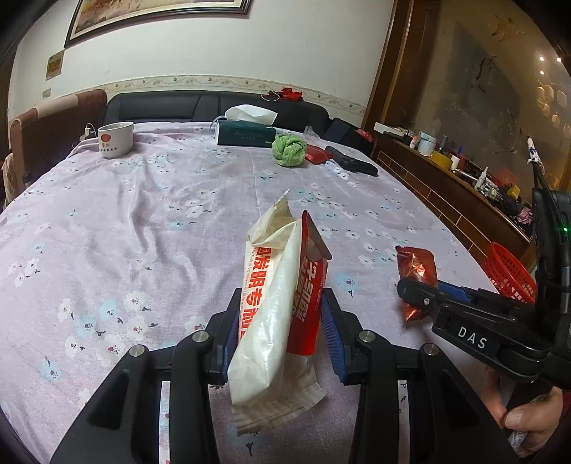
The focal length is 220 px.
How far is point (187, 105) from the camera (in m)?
1.230
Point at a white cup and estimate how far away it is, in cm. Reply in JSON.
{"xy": [116, 137], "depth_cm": 30.7}
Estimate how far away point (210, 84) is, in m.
1.346
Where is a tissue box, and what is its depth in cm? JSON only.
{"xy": [231, 132], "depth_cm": 46.8}
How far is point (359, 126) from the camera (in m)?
1.683
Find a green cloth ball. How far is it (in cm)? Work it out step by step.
Pixel: (288, 149)
Endpoints: (272, 150), (306, 150)
Span in the image = 306 - 272 = 34 px
Actual span ≈ 7.2 cm
Depth = focal length · actual span / span in the image = 220 · 7.2 / 34 = 46.6 cm
